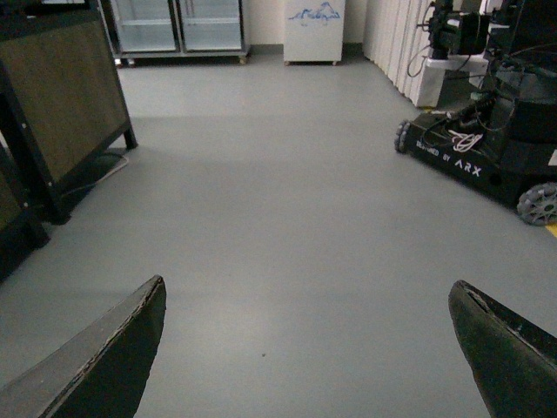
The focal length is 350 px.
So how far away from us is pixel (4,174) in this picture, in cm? around 90.9 cm
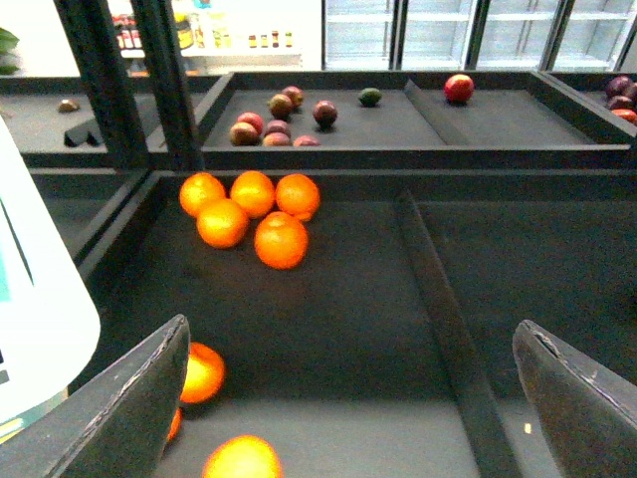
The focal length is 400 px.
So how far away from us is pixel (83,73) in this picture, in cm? around 73.2 cm
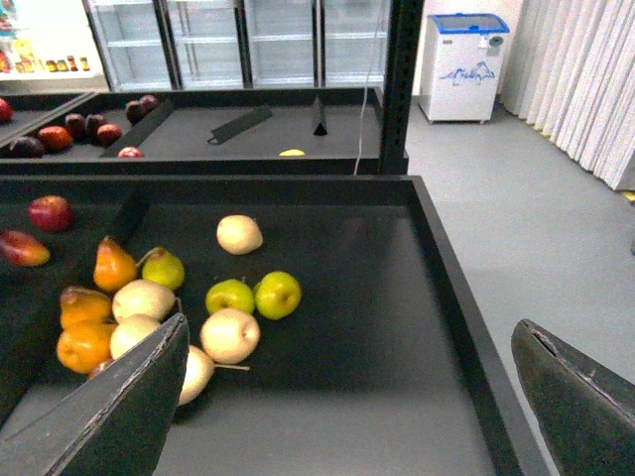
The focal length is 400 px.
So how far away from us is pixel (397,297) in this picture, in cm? around 69.3 cm
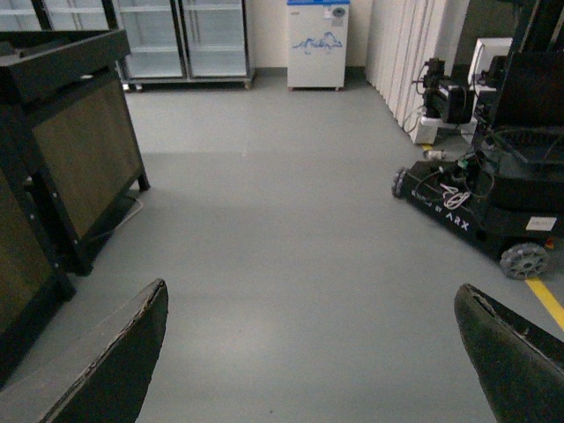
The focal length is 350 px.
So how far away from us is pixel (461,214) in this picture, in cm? around 128.4 cm
